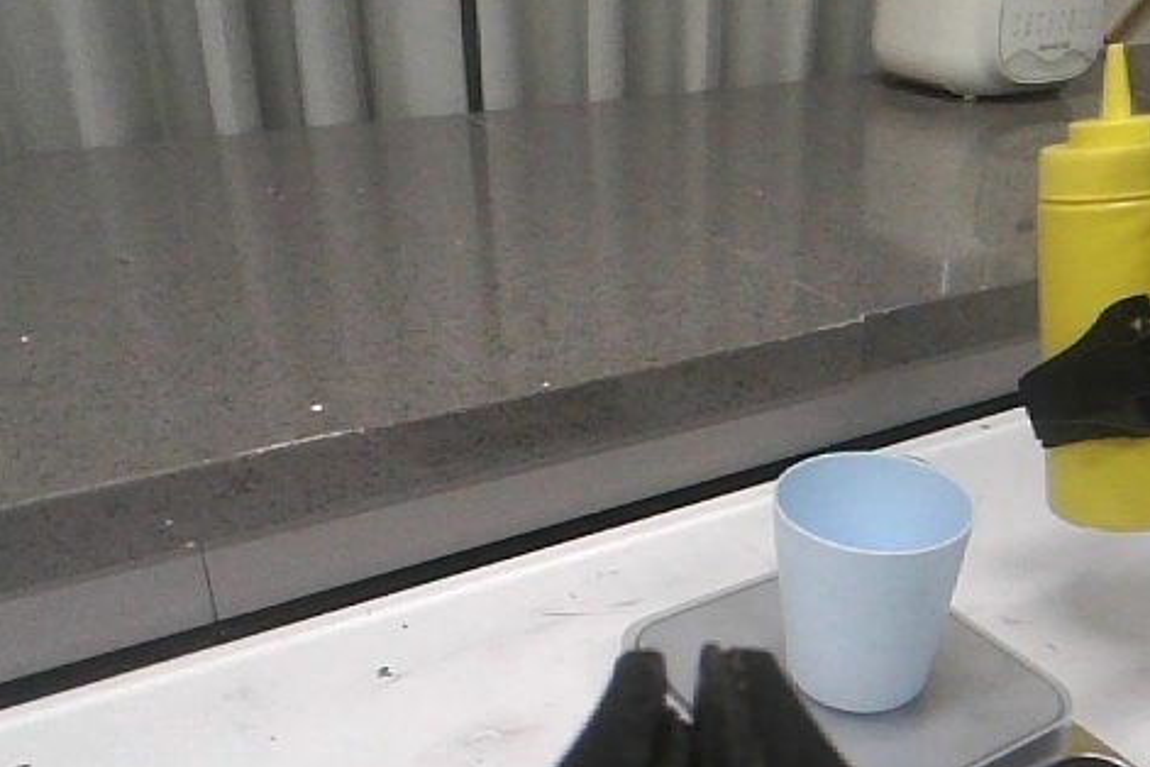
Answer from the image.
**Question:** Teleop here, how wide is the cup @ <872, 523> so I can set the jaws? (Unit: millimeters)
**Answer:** 65 millimeters wide.

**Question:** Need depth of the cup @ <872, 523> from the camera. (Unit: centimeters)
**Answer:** Approximately 48.4 centimeters.

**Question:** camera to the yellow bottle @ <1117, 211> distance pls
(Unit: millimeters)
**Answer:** 471 millimeters, roughly.

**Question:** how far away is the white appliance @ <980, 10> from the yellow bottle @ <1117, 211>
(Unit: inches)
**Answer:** Straight line: 32.1 inches.

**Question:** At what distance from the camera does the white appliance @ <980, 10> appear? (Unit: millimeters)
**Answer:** Depth: 1197 millimeters.

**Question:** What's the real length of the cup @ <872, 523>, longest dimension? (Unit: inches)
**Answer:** 4.0 inches end to end.

